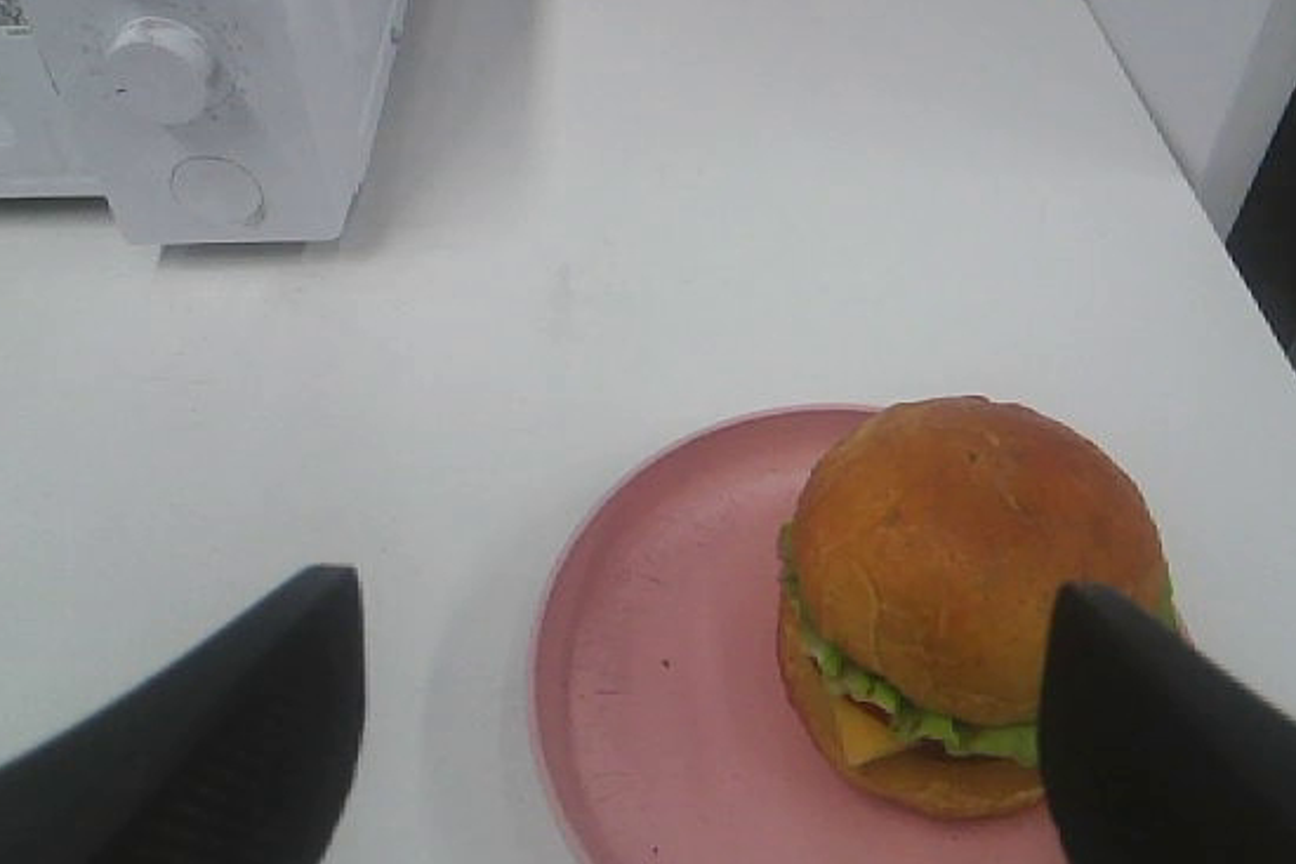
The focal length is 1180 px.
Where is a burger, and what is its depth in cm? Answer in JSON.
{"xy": [964, 592], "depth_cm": 30.1}
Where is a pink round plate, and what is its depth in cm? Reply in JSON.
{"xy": [672, 723], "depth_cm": 36.9}
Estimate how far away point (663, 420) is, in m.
0.464
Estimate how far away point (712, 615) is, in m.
0.396
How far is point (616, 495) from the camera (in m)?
0.400
